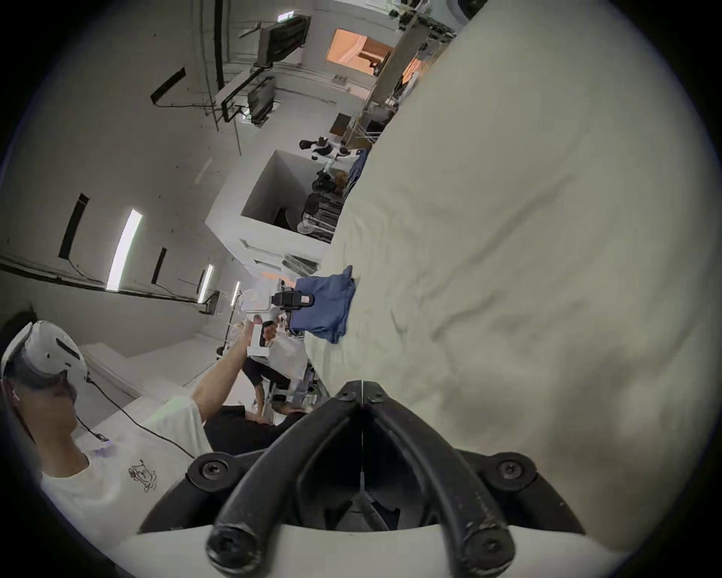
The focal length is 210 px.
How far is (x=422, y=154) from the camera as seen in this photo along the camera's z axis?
0.332 meters

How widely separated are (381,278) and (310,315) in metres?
0.269

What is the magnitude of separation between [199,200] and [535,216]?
27.447 ft

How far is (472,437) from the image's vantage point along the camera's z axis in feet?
0.367

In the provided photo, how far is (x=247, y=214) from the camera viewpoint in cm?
424.9

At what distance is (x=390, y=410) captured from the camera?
0.281 feet

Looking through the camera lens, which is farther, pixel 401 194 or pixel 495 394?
pixel 401 194

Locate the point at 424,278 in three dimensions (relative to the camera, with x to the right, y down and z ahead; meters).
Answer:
(0.070, -0.011, 0.228)

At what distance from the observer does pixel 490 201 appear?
0.513 ft

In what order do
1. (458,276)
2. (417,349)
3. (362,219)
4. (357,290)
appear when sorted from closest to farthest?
(458,276) < (417,349) < (357,290) < (362,219)

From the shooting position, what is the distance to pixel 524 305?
0.356 feet

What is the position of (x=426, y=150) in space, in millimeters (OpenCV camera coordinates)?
(118, -248, 320)

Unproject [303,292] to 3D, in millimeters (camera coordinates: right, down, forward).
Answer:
(-161, 11, 586)

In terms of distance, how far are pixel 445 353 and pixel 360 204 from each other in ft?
2.241

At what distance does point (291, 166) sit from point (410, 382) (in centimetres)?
583.7

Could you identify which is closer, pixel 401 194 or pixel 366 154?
pixel 401 194

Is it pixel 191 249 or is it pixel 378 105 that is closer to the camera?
pixel 378 105

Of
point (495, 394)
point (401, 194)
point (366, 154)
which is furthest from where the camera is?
point (366, 154)

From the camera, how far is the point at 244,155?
3.900m

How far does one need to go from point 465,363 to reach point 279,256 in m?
5.323

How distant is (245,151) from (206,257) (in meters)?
5.378

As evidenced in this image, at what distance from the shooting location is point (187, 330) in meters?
6.423

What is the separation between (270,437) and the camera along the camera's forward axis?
78.6 cm
